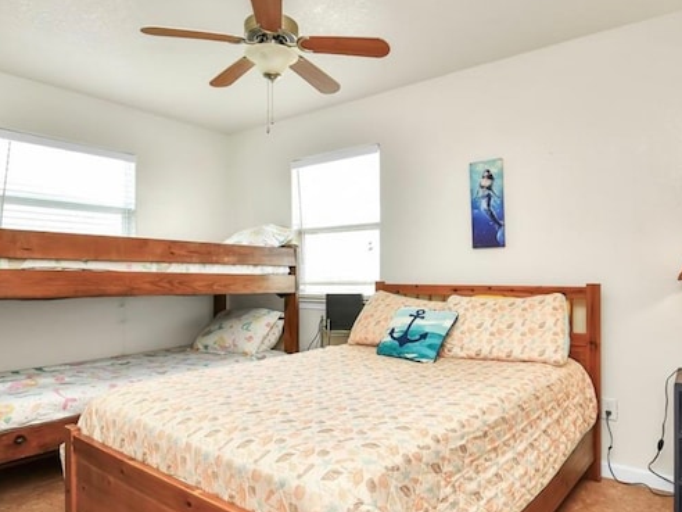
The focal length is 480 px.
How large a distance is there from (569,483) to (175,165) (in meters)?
3.59

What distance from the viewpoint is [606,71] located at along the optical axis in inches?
106

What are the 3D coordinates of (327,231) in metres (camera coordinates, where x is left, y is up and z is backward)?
(0.11, 0.20, -3.86)

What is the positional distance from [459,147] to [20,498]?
10.5 feet

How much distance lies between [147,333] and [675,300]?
3.52 meters

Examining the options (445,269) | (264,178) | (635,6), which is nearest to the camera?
(635,6)

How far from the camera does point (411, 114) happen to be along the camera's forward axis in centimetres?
342

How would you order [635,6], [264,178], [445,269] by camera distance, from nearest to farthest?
[635,6] → [445,269] → [264,178]

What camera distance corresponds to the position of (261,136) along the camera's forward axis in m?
4.30

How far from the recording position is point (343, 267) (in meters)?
3.77

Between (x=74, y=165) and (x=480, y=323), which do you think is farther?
(x=74, y=165)

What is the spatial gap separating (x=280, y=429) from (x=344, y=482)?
0.35 metres

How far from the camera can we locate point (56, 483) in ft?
8.56

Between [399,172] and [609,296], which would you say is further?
[399,172]

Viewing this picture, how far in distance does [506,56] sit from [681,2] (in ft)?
2.84

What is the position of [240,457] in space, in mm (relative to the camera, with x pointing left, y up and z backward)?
(271, -542, -1289)

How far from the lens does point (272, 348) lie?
3.82 m

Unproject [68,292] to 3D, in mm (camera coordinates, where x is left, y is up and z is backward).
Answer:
(1427, -189, -2503)

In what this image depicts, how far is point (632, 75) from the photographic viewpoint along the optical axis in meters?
2.62

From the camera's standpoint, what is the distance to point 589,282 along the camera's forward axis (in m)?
2.72

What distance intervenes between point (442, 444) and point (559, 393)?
41.2 inches

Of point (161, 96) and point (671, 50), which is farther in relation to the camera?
point (161, 96)

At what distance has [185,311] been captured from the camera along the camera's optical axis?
409cm
